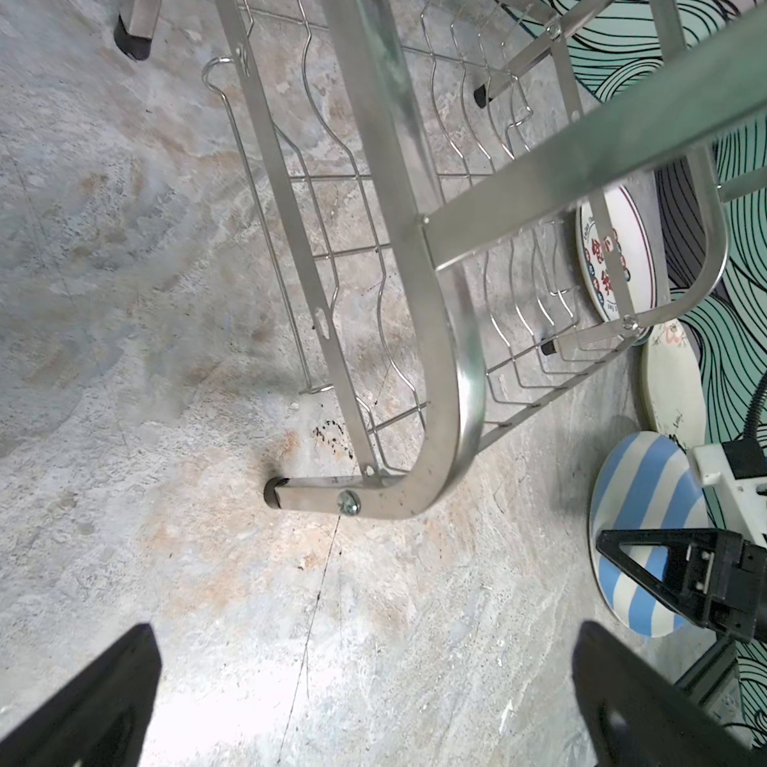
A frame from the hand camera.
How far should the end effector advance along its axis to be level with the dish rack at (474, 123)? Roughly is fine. 15in
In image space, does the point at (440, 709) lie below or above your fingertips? Below
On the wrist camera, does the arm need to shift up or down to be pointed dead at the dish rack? Up
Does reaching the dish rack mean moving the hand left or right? Right
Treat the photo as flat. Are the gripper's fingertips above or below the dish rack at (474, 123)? Below
